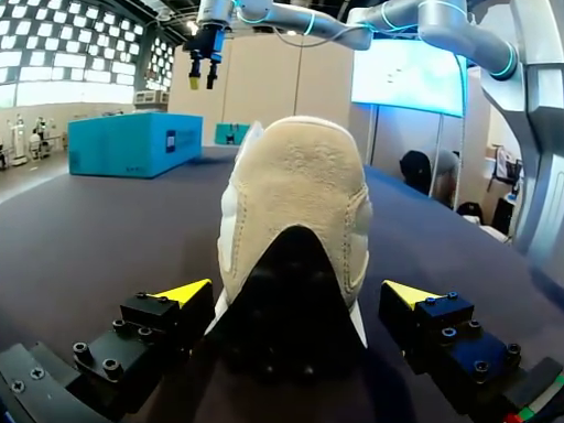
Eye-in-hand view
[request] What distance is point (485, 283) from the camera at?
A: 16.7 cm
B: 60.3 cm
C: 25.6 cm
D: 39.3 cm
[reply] A
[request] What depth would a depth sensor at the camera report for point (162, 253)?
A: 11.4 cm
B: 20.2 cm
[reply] B
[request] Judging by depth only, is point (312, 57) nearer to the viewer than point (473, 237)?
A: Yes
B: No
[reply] B
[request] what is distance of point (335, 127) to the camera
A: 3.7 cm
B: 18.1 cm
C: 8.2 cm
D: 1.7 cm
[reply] C
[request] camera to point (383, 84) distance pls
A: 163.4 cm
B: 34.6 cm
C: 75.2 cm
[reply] A
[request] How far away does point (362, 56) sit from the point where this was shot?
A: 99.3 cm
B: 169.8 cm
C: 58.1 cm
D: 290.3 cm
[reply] B
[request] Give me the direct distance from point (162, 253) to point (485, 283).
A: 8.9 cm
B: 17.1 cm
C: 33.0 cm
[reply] C
